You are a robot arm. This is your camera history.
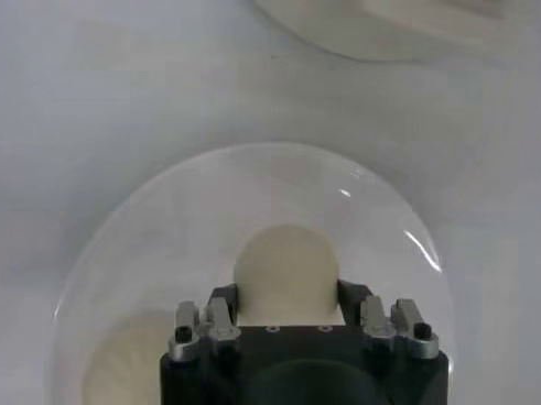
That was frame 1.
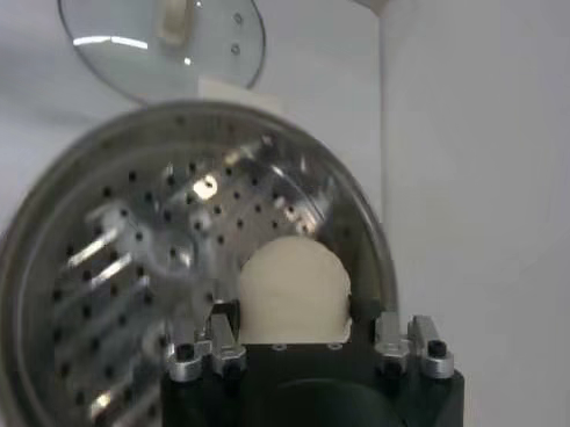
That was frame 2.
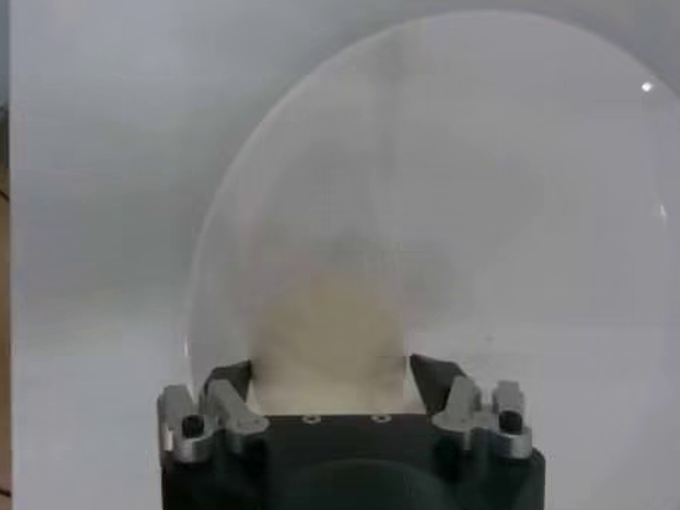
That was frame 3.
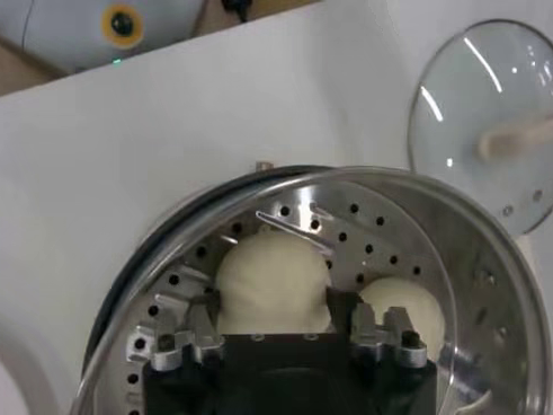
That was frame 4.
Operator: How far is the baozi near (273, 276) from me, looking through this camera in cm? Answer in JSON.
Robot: {"result_cm": 22.9}
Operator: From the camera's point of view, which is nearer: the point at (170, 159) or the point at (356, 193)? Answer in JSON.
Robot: {"result": "point at (356, 193)"}
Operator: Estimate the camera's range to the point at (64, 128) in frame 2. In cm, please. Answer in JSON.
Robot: {"result_cm": 45.5}
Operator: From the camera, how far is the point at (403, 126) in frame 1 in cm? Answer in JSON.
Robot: {"result_cm": 30.8}
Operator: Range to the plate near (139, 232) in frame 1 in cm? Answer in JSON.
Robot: {"result_cm": 25.4}
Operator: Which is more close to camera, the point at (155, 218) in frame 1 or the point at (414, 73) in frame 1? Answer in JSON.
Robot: {"result": "point at (155, 218) in frame 1"}
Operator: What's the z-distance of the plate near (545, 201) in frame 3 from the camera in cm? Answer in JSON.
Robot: {"result_cm": 27.3}
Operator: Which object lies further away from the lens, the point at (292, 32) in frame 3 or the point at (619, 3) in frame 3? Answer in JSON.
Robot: {"result": "point at (619, 3) in frame 3"}
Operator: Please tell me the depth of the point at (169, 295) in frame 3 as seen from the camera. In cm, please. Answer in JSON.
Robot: {"result_cm": 23.6}
